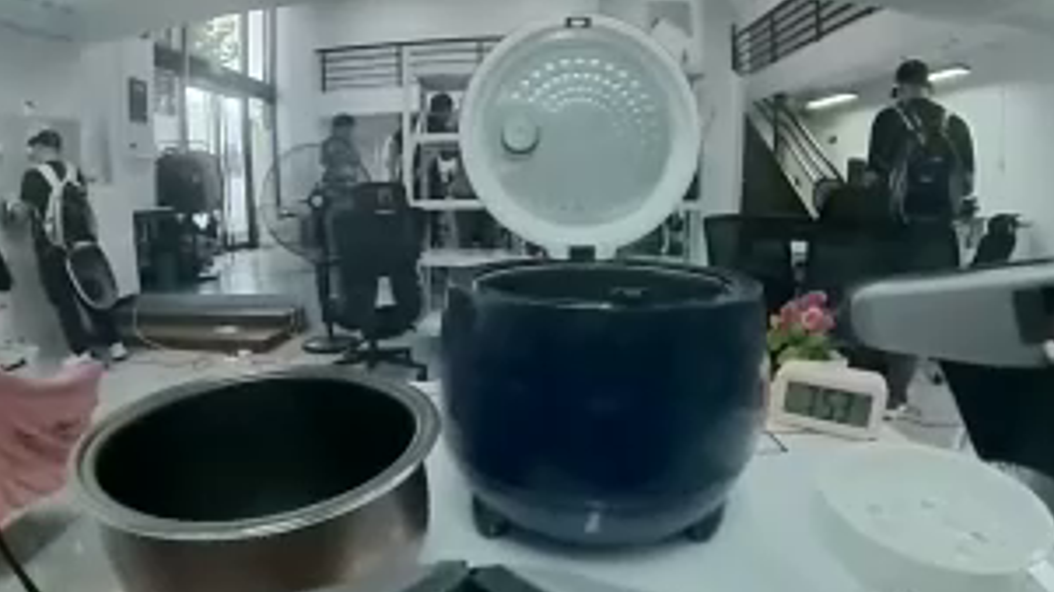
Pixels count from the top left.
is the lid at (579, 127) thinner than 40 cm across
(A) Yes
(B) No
(A)

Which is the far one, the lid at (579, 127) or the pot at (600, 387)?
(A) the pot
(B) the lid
(B)

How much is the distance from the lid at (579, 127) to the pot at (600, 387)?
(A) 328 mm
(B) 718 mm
(A)

